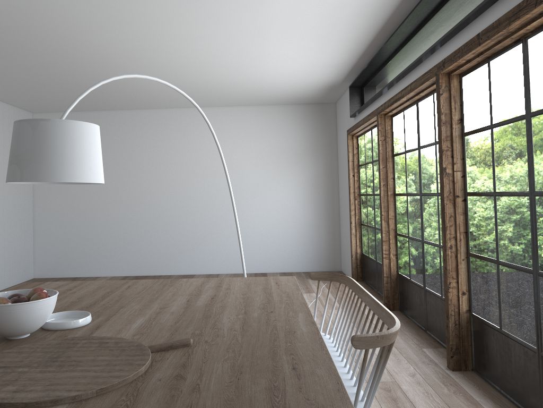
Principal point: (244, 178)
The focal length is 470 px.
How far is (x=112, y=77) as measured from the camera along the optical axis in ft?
8.39

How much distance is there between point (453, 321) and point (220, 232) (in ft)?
16.2

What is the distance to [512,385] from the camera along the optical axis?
112 inches

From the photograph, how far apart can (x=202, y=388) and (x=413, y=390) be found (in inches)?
88.8

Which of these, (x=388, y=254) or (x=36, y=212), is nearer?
(x=388, y=254)

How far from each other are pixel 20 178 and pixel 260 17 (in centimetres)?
266

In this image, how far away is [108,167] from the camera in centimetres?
806

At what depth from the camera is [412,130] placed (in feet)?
15.0

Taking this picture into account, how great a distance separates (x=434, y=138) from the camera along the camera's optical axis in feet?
13.1

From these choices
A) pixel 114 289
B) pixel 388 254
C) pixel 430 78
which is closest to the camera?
pixel 114 289

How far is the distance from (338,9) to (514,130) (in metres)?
1.83

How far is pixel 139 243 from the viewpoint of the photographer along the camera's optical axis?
800 centimetres

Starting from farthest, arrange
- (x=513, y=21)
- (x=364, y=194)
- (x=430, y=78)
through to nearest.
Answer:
(x=364, y=194) → (x=430, y=78) → (x=513, y=21)

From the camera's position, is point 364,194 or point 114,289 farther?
point 364,194

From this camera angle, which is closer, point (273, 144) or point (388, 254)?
point (388, 254)

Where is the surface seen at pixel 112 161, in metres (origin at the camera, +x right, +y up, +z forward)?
(-2.28, 0.29, 8.06)

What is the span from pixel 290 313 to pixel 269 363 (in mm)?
650

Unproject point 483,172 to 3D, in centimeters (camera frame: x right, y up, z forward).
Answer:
(160, 4, 314)

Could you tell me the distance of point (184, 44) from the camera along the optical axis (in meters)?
4.72

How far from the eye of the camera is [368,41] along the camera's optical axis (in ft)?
15.7

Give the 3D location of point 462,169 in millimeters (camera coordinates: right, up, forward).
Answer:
(1592, 66, 3427)

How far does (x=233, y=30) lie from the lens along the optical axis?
172 inches

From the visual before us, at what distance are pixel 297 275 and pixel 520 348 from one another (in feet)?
16.1
